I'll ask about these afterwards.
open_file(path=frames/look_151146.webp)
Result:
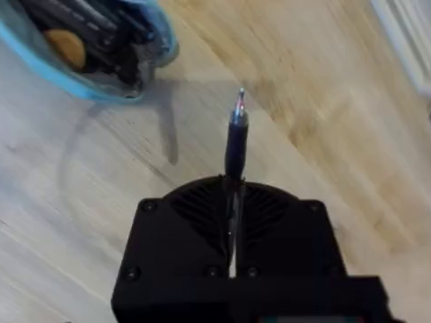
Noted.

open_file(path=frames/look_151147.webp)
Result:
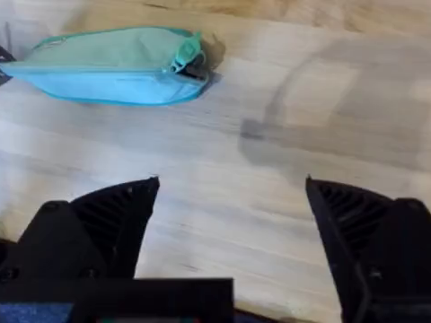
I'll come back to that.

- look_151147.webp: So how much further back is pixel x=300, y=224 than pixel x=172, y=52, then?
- about 8.5 cm
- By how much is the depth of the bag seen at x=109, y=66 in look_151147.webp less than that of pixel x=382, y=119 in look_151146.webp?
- 8.2 cm
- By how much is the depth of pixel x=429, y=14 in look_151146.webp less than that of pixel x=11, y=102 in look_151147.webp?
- 12.9 cm
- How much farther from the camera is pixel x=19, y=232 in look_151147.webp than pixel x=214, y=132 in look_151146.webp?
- 17.1 cm
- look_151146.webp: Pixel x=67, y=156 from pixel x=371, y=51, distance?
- about 36.0 cm
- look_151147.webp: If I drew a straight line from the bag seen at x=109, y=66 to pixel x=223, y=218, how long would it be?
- about 22.9 cm
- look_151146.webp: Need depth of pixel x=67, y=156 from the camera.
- about 33.8 cm
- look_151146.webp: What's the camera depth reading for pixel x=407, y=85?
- about 40.4 cm
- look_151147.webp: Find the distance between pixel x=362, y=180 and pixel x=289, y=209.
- about 9.2 cm
